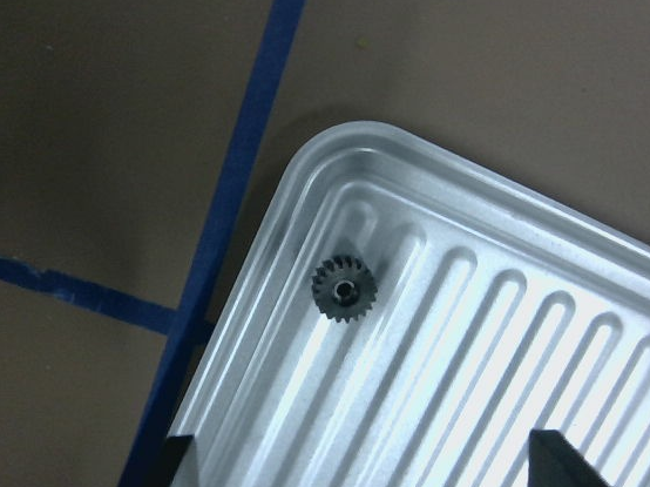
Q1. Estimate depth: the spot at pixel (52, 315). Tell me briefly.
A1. The spot at pixel (52, 315) has a depth from the camera of 7.6 in.

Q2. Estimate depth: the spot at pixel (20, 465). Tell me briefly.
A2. The spot at pixel (20, 465) has a depth from the camera of 7.8 in.

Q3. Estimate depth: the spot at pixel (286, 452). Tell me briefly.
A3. The spot at pixel (286, 452) has a depth from the camera of 7.9 in.

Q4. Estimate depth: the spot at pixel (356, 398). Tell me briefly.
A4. The spot at pixel (356, 398) has a depth from the camera of 7.9 in.

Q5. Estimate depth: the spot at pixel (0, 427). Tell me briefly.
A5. The spot at pixel (0, 427) has a depth from the camera of 7.7 in.

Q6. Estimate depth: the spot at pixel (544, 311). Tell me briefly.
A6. The spot at pixel (544, 311) has a depth from the camera of 7.8 in.

